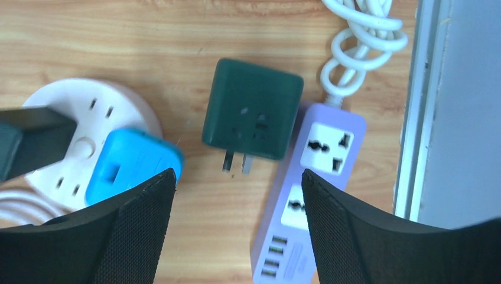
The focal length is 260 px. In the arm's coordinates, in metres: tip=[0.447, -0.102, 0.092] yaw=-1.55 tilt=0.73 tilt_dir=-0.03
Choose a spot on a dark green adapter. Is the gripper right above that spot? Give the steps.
Dark green adapter: pixel (252, 117)
Where the gripper would land: (237, 151)
Error right in the picture: about 0.010 m
Error up in the picture: about 0.032 m
Picture right, in the arm's axes = (cos(yaw), sin(yaw)) = (cos(-1.55), sin(-1.55)) = (0.021, -1.000)
Picture up, in the arm's axes = (-sin(yaw), cos(yaw)) = (1.000, 0.021)
Move = error right * picture right + error up * picture up = 0.010 * (0.021, -1.000) + 0.032 * (1.000, 0.021) = (0.032, -0.009) m
New position = tip + move = (0.447, -0.102) + (0.032, -0.009) = (0.479, -0.111) m
Distance to move = sqrt(0.032^2 + (-0.009)^2) = 0.033 m
Lined up (within 0.02 m)? 0.033 >= 0.02, so no
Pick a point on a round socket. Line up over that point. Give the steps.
Round socket: pixel (88, 112)
Where the gripper would land: (237, 151)
Error right in the picture: about -0.106 m
Error up in the picture: about 0.034 m
Picture right, in the arm's axes = (cos(yaw), sin(yaw)) = (cos(-1.55), sin(-1.55)) = (0.021, -1.000)
Picture up, in the arm's axes = (-sin(yaw), cos(yaw)) = (1.000, 0.021)
Move = error right * picture right + error up * picture up = -0.106 * (0.021, -1.000) + 0.034 * (1.000, 0.021) = (0.032, 0.107) m
New position = tip + move = (0.447, -0.102) + (0.032, 0.107) = (0.479, 0.005) m
Distance to move = sqrt(0.032^2 + 0.107^2) = 0.112 m
Already lined up (within 0.02 m)? 0.112 >= 0.02, so no
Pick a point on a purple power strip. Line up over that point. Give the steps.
Purple power strip: pixel (342, 179)
Where the gripper would land: (237, 151)
Error right in the picture: about 0.082 m
Error up in the picture: about -0.018 m
Picture right, in the arm's axes = (cos(yaw), sin(yaw)) = (cos(-1.55), sin(-1.55)) = (0.021, -1.000)
Picture up, in the arm's axes = (-sin(yaw), cos(yaw)) = (1.000, 0.021)
Move = error right * picture right + error up * picture up = 0.082 * (0.021, -1.000) + (-0.018) * (1.000, 0.021) = (-0.016, -0.082) m
New position = tip + move = (0.447, -0.102) + (-0.016, -0.082) = (0.431, -0.184) m
Distance to move = sqrt((-0.016)^2 + (-0.082)^2) = 0.084 m
Already lined up (within 0.02 m)? 0.084 >= 0.02, so no
